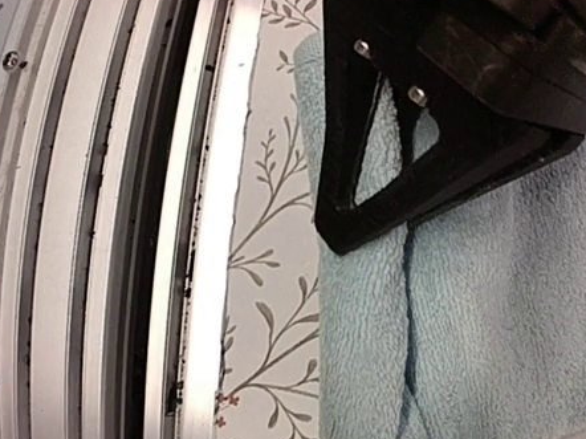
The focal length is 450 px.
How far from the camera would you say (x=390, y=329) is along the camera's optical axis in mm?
132

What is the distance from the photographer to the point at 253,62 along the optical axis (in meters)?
0.176

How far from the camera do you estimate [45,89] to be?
0.606ft

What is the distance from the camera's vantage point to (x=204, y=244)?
0.173 metres

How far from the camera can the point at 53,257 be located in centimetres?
17.6

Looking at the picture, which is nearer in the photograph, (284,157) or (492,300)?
(492,300)

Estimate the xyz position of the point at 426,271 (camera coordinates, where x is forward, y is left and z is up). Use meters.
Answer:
(0.140, -0.043, -0.016)

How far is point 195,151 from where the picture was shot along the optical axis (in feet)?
0.612

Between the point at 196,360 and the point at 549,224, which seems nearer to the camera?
the point at 549,224

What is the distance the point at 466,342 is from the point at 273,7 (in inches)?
5.97

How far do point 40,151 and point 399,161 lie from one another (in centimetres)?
15.5

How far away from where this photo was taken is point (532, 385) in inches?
5.24

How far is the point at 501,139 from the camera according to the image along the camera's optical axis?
8.3cm

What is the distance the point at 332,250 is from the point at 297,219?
0.030m

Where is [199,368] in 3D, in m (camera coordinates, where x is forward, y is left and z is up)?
(0.168, 0.037, -0.058)

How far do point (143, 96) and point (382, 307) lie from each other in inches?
5.20

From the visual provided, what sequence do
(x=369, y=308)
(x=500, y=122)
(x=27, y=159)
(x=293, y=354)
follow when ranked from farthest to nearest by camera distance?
(x=27, y=159) > (x=293, y=354) > (x=369, y=308) > (x=500, y=122)

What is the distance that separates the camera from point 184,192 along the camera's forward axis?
7.35 inches

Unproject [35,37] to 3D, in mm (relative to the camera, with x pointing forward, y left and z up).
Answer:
(188, 128, 91)

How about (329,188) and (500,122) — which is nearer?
(500,122)

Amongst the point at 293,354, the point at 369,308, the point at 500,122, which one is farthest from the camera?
the point at 293,354

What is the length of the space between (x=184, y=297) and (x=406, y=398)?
0.309 feet

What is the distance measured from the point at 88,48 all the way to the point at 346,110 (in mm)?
136
